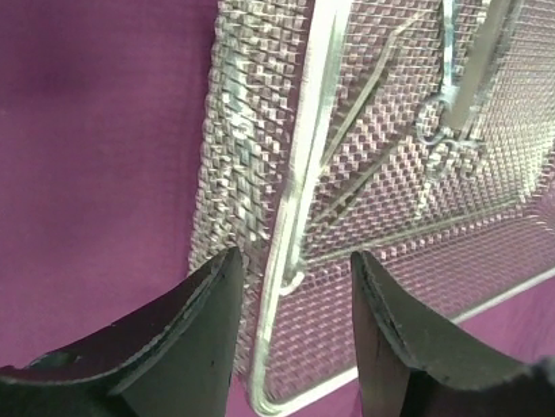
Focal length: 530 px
| the point at column 103, row 196 distance from viewpoint (cm) | 20.7 |
| the point at column 226, row 328 distance from viewpoint (cm) | 12.3 |
| the point at column 554, row 257 distance from viewpoint (cm) | 39.9 |
| the point at column 256, row 98 distance from viewpoint (cm) | 17.2 |
